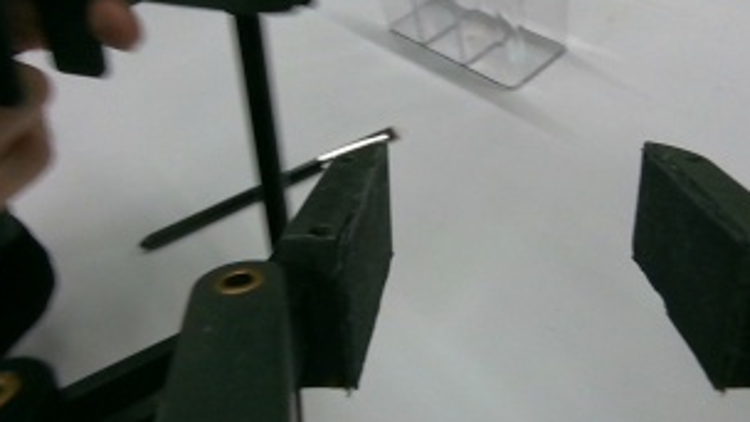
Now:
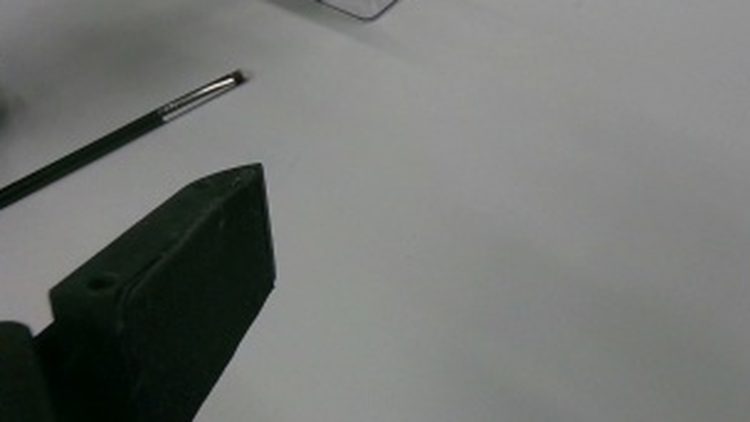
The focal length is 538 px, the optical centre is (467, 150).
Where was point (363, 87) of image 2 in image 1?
[505, 154]
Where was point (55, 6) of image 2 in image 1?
[230, 54]
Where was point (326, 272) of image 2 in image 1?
[472, 335]
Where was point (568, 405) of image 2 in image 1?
out of view
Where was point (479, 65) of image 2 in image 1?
[619, 142]
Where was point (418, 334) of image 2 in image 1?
[562, 411]
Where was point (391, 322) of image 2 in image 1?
[535, 395]
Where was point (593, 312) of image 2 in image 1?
[745, 415]
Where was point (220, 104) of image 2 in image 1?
hidden
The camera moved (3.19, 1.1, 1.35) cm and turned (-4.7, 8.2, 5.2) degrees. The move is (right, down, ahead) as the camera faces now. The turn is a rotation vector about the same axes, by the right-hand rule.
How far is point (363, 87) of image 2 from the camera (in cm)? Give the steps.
Match in image 1: (505, 154)
Lens distortion: small
Without the rotation = (505, 154) rotated by (4.7, -8.2, -5.2) degrees = (426, 110)
Disparity in x = 426 - 363 = 63 px
Pixels from centre = 426 - 467 = -41 px
Depth = (focal length · move right - pixels from centre · move ahead) / disparity = (538 · 3.19 - (-41) · 1.35) / 63 = (1716.22 - (-55.35)) / 63 = 1771.57 / 63 = 28.1 cm
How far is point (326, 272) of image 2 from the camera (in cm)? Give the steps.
Match in image 1: (472, 335)
Lens distortion: small
Without the rotation = (472, 335) rotated by (4.7, -8.2, -5.2) degrees = (410, 290)
Disparity in x = 410 - 326 = 84 px
Pixels from centre = 410 - 467 = -57 px
Depth = (focal length · move right - pixels from centre · move ahead) / disparity = (538 · 3.19 - (-57) · 1.35) / 84 = (1716.22 - (-76.95)) / 84 = 1793.17 / 84 = 21.3 cm
